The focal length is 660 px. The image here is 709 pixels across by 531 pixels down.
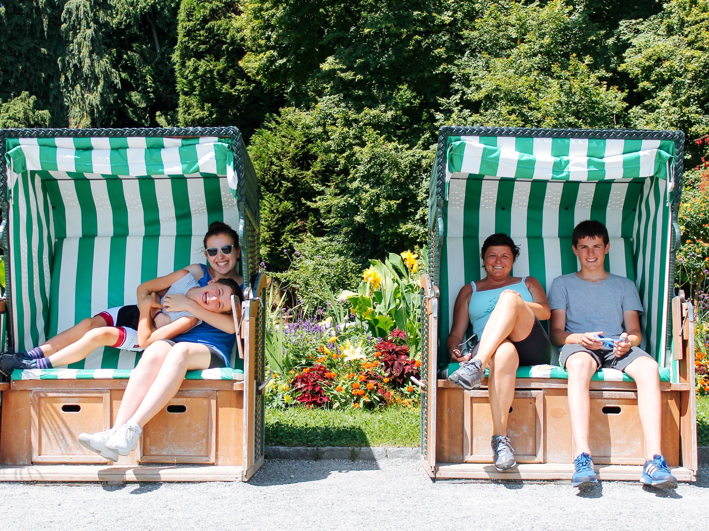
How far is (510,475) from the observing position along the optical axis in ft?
11.2

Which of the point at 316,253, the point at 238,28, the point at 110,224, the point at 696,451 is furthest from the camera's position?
the point at 238,28

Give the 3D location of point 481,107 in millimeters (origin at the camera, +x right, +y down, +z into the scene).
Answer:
(2026, -2523, 10500)

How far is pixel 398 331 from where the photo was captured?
534 cm

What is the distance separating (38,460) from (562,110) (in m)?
8.03

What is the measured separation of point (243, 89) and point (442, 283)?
490 inches

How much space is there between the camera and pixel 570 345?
12.1ft

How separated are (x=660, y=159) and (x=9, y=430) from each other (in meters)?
3.80

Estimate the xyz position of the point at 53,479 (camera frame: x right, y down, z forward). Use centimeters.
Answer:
(-152, 108, 333)

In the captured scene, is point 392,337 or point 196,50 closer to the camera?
point 392,337

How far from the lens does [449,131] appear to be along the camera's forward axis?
347cm

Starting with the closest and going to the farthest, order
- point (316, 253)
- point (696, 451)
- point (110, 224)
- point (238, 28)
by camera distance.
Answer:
point (696, 451)
point (110, 224)
point (316, 253)
point (238, 28)

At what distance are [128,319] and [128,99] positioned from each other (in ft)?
47.2

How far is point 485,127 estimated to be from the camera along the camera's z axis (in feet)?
11.1

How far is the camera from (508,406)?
3.42 m

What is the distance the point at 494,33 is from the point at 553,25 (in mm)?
1135

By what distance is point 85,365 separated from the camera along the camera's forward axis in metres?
4.22

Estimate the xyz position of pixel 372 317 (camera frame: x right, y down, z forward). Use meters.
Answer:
(0.15, 0.44, 5.55)

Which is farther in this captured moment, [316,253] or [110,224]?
[316,253]

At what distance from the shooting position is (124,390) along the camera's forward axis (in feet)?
11.4

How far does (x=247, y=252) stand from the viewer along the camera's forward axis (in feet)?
12.0

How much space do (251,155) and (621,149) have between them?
9539 mm

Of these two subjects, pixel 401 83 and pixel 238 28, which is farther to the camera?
pixel 238 28
